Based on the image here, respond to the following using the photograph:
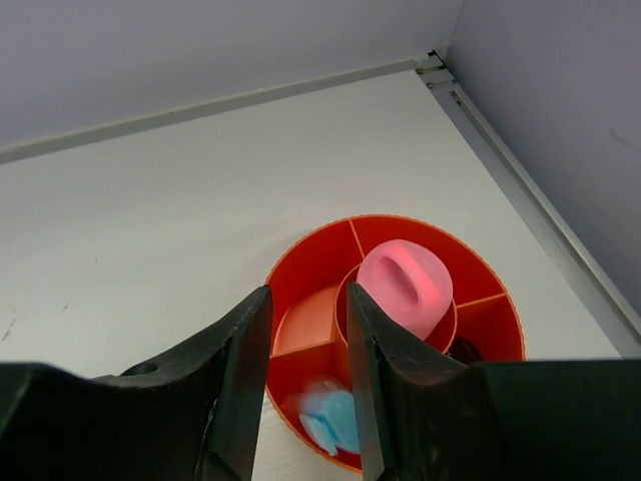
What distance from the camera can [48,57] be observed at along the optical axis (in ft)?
1.222

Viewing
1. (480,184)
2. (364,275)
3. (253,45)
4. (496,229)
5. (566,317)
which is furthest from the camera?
(253,45)

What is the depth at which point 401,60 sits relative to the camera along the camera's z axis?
515 mm

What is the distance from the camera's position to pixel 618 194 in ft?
1.133

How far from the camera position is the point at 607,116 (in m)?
0.337

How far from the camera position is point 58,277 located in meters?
0.332

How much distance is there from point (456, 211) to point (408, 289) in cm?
23.3

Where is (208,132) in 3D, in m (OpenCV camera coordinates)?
(-0.122, -0.118, 0.422)

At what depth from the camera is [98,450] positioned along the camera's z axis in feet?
0.136

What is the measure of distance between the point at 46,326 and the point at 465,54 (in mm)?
532

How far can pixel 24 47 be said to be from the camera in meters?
0.359

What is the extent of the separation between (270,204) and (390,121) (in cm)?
16.8

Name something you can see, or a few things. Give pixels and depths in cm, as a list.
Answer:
- orange round container [301,255]: 25.7 cm
- blurred light blue marker [336,419]: 20.7 cm

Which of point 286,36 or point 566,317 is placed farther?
point 286,36

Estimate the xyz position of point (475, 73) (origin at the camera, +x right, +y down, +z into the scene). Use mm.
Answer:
(187, -208, 482)

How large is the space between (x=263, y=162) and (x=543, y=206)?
0.284 meters

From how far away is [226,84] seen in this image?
1.512ft

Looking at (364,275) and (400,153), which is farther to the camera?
(400,153)
